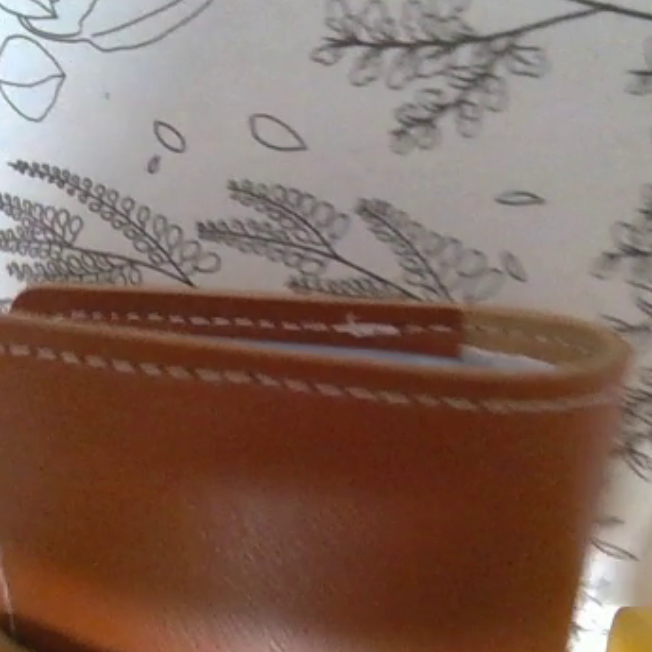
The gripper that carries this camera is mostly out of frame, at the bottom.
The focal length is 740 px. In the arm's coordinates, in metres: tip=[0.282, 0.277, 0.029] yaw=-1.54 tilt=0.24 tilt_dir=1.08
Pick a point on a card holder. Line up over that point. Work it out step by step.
Card holder: at (282, 497)
Going straight down, the gripper lands at: (296, 645)
Offset right in the picture ≈ 0.002 m
Offset up in the picture ≈ 0.028 m
Picture right, in the arm's axes = (cos(yaw), sin(yaw)) = (cos(-1.54), sin(-1.54)) = (0.031, -1.000)
Picture up, in the arm's axes = (-sin(yaw), cos(yaw)) = (1.000, 0.031)
Move = offset right * picture right + offset up * picture up = 0.002 * (0.031, -1.000) + 0.028 * (1.000, 0.031) = (0.028, -0.001) m
Goal = tip + move = (0.282, 0.277) + (0.028, -0.001) = (0.310, 0.276) m
Distance to move = sqrt(0.028^2 + (-0.001)^2) = 0.028 m
Lined up before moving (within 0.02 m)? 0.028 >= 0.02, so no
